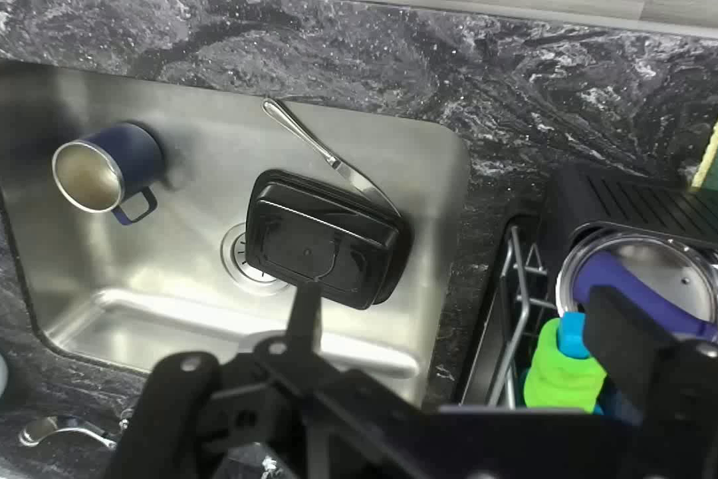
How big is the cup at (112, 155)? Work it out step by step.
Actual size ~ 11.9 cm
Endpoints: (93, 212), (123, 124)
Size in pixels = sqrt((123 - 93)**2 + (212 - 124)**2) = 93 px
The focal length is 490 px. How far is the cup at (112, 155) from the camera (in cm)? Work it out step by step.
Depth = focal length * actual size / size in pixels = 490 * 11.9 / 93 = 62.7 cm
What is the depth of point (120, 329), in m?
0.757
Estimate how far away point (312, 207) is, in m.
0.629
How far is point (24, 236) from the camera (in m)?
0.645
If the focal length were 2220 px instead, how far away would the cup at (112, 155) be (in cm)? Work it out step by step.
Depth = focal length * actual size / size in pixels = 2220 * 11.9 / 93 = 284.1 cm
